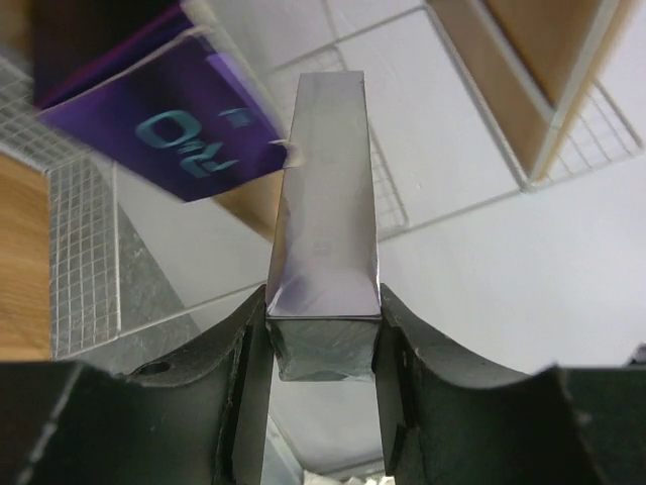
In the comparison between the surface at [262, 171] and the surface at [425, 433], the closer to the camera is the surface at [425, 433].
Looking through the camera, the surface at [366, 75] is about 47.3 cm away.
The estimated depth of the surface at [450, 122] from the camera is 50.6 cm.
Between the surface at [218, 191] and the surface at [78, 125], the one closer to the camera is the surface at [78, 125].
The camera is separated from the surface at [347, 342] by 12.4 cm.
